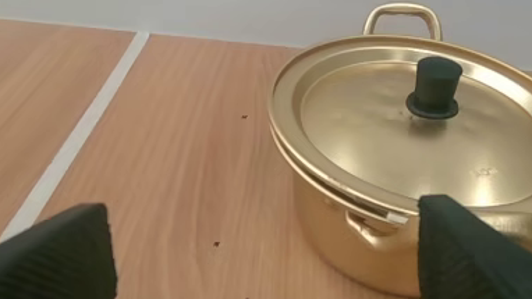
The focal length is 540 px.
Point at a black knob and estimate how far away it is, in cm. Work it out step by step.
Position in the image: (433, 89)
Endpoints: (431, 120), (436, 56)
Span in the image = √((436 − 431)² + (120 − 56)²) = 64 px
Real span ≈ 3.3 cm
Depth = focal length × real span ÷ span in the image = 540 × 3.3 ÷ 64 = 27.8 cm
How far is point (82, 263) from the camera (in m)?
0.106
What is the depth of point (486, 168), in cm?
25.1
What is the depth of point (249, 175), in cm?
34.0
